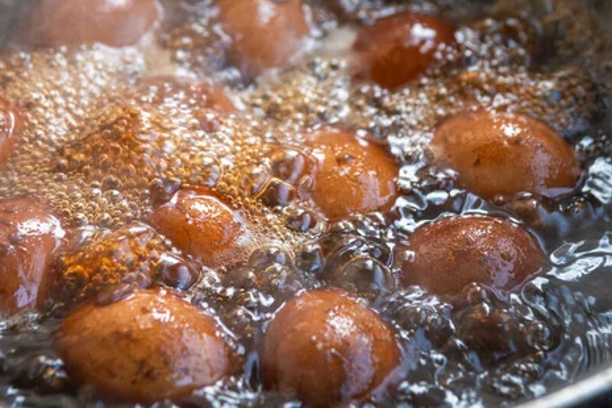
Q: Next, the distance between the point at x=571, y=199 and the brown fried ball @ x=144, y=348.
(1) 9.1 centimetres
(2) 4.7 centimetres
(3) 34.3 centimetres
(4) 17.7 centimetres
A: (4)
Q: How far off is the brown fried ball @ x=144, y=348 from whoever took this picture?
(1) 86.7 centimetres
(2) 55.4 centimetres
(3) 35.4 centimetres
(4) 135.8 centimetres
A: (3)
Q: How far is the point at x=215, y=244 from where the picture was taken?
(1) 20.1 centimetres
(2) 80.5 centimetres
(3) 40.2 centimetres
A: (3)
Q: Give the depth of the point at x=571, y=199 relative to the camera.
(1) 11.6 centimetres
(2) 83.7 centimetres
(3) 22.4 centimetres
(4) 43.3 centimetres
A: (4)
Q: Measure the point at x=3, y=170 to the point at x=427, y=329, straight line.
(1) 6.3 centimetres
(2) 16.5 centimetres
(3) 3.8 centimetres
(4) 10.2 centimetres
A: (2)
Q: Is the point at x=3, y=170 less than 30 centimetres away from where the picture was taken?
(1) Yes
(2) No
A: (2)
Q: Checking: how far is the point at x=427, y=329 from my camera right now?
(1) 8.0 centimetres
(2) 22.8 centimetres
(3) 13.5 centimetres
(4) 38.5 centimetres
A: (4)
